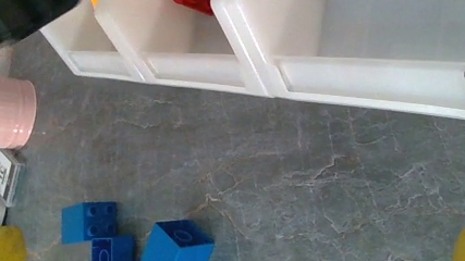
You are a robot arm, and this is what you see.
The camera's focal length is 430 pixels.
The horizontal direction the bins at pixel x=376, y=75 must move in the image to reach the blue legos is left.
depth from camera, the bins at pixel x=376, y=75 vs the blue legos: closer
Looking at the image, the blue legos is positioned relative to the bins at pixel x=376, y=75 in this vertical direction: down.
